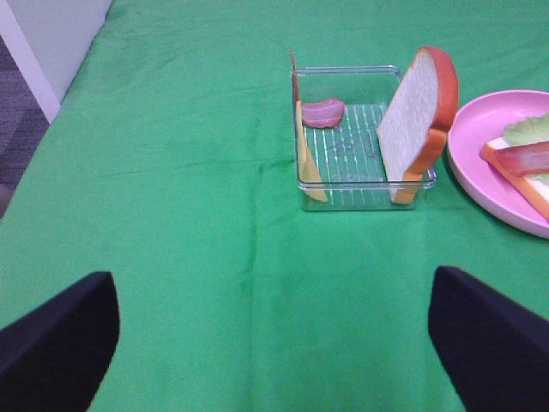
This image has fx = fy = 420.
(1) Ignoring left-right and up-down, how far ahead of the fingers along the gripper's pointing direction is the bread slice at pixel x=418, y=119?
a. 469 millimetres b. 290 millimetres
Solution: b
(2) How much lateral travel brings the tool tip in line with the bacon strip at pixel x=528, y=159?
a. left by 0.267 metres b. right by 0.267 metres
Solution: b
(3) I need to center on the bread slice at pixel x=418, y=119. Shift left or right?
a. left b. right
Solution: b
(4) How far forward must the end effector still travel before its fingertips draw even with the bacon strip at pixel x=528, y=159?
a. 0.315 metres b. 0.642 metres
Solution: a
